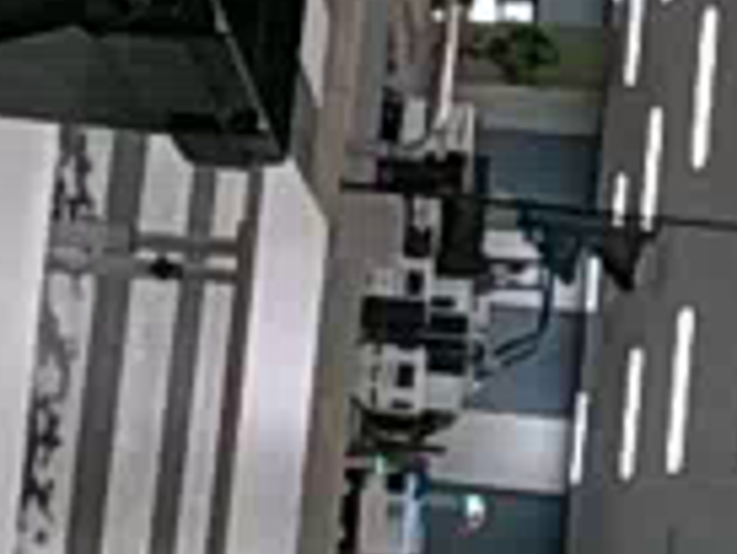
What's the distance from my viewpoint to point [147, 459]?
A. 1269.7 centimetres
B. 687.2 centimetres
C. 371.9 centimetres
C.
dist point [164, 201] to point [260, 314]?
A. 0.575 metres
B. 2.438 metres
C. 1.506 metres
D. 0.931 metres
B.
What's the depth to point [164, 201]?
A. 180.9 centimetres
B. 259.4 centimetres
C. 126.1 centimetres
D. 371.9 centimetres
D.
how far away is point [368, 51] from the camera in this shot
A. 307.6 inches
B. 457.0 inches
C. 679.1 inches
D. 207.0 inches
A.
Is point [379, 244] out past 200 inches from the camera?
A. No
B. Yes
B.
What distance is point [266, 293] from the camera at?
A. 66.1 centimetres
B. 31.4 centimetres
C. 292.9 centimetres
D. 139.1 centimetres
D.
